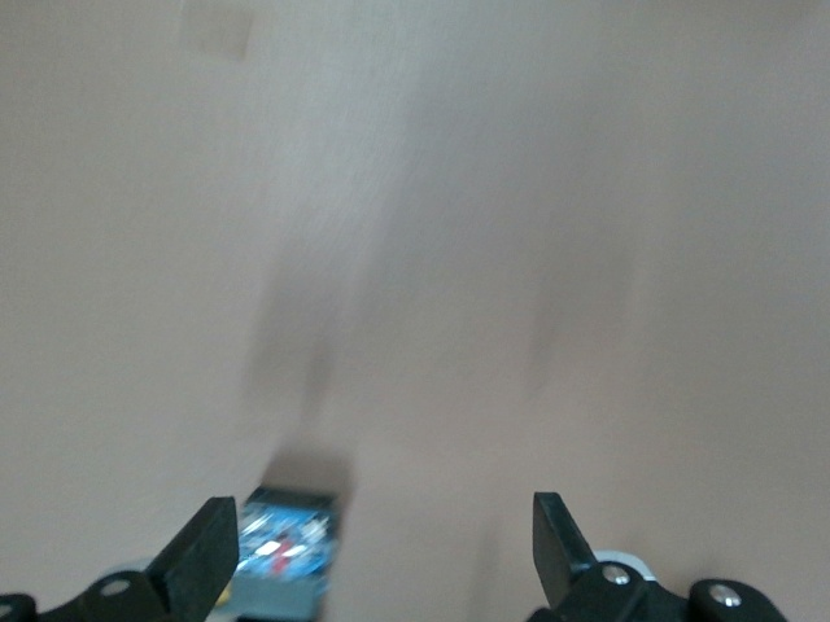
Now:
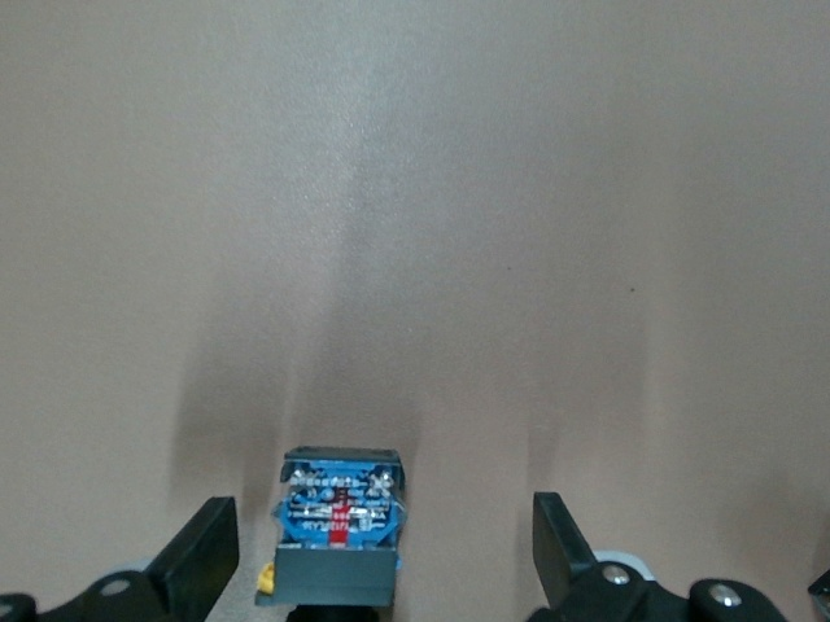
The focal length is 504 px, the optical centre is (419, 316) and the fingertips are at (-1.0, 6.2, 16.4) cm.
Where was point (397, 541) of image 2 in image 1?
[328, 571]
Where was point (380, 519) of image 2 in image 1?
[316, 554]
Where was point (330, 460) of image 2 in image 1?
[282, 506]
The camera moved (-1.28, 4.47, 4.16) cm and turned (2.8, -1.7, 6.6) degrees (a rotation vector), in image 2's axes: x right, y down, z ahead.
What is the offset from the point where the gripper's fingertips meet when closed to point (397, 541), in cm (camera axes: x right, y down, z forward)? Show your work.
Same point in image 1: (328, 571)
Lens distortion: small
Corrected for the turn = (328, 571) rotated by (-2.8, 1.7, -6.6) degrees = (373, 610)
Shift in y = 610 - 541 = 69 px
Pixels from centre = 610 - 316 = 294 px
Depth = (focal length · move down - pixels from centre · move ahead) / shift = (504 · 4.47 - 294 · 4.16) / 69 = (2252.88 - 1223.04) / 69 = 1029.84 / 69 = 14.9 cm
Right of the camera = (x - centre x) · depth / focal length = (397 - 419) · 14.9 / 504 = -0.7 cm
Down from the camera = (y - centre y) · depth / focal length = (541 - 316) · 14.9 / 504 = 6.7 cm
From the fingertips = (right, down, depth) - fingertips = (-0.7, 6.7, 14.9) - (-1.0, 6.2, 16.4) = (0.3, 0.5, -1.5) cm
Is that point where the fingertips would close? yes
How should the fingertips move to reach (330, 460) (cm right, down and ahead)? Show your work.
Same point in image 1: (282, 506)
Lens distortion: small
Corrected for the turn = (282, 506) rotated by (-2.8, 1.7, -6.6) degrees = (320, 547)
Shift in y = 547 - 460 = 87 px
Pixels from centre = 547 - 316 = 231 px
Depth = (focal length · move down - pixels from centre · move ahead) / shift = (504 · 4.47 - 231 · 4.16) / 87 = (2252.88 - 960.96) / 87 = 1291.92 / 87 = 14.8 cm
Right of the camera = (x - centre x) · depth / focal length = (330 - 419) · 14.8 / 504 = -2.6 cm
Down from the camera = (y - centre y) · depth / focal length = (460 - 316) · 14.8 / 504 = 4.2 cm
From the fingertips = (right, down, depth) - fingertips = (-2.6, 4.2, 14.8) - (-1.0, 6.2, 16.4) = (-1.6, -2.0, -1.6) cm
Is that point where the fingertips would close? no
